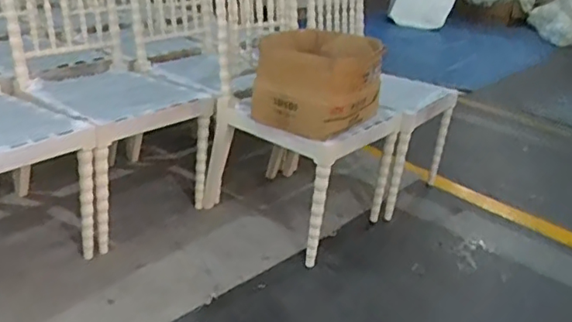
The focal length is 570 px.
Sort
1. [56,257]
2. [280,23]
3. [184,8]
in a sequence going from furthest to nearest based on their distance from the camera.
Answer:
[184,8] → [280,23] → [56,257]

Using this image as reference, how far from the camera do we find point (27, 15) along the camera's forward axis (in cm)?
181.1

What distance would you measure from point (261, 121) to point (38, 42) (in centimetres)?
77.5

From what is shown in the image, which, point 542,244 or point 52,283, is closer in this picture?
point 52,283

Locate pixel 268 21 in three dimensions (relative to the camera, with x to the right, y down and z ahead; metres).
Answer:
(-0.061, -0.492, 2.016)

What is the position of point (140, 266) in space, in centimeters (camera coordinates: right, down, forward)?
(-42.6, 31.0, 168.4)

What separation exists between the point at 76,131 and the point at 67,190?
1.944 ft

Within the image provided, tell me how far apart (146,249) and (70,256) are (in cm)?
23.5

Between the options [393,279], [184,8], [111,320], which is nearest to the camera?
[111,320]

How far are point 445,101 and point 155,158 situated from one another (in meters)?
1.19

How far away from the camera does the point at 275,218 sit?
79.84 inches

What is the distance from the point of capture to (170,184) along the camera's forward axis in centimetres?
219.0

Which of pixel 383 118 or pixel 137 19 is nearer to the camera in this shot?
pixel 383 118

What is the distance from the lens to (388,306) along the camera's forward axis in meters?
1.76

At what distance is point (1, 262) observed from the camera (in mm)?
1615

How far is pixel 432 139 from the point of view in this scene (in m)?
2.44

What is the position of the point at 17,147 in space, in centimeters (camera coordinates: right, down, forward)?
(-66.0, -3.3, 141.1)

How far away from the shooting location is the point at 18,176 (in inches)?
79.33

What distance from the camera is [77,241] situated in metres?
1.76

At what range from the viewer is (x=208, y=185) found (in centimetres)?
207.6

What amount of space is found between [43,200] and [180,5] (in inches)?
36.43

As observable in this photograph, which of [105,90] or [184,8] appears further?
[184,8]

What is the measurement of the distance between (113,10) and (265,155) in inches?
30.55
